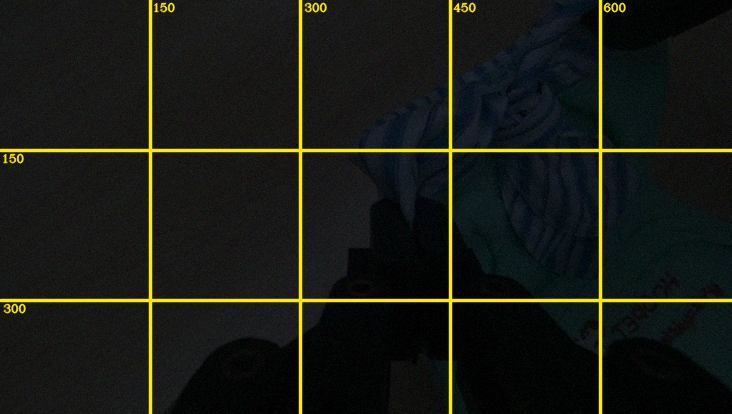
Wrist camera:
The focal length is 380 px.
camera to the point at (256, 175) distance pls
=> Roughly 8.1 in from the viewpoint.
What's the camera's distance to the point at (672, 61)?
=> It's roughly 9.3 in from the lens.
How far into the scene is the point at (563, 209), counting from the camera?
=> It's 4.7 in away.
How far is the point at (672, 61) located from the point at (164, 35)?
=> About 12.6 in, straight-line.
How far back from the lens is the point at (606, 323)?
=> Looks like 7.2 in.
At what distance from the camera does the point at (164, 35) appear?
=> 9.1 in.
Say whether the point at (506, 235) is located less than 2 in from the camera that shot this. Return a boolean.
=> false
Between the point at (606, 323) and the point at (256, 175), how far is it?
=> I'd say 7.7 in.
